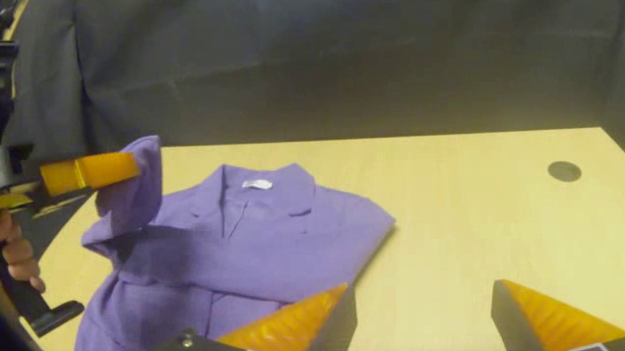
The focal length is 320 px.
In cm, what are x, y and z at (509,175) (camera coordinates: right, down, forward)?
(26.8, 0.5, 37.4)

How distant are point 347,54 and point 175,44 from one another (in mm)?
436

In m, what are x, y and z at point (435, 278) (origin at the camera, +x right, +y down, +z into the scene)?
(0.117, 0.123, 0.291)

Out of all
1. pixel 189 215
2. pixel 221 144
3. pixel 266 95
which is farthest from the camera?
pixel 221 144

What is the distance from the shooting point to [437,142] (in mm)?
500

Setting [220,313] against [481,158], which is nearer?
[220,313]

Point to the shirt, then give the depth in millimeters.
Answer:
[250, 246], 404 millimeters

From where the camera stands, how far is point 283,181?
20.12 inches

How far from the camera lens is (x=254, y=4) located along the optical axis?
513mm

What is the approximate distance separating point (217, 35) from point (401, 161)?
0.473 metres

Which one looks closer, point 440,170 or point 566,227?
point 566,227

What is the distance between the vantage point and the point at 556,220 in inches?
11.13

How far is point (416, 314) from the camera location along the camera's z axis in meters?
0.265

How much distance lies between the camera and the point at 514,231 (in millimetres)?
299

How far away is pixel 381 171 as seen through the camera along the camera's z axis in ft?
1.556

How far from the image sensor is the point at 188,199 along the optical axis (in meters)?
0.540

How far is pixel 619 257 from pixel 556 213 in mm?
104

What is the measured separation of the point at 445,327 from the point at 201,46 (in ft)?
2.302
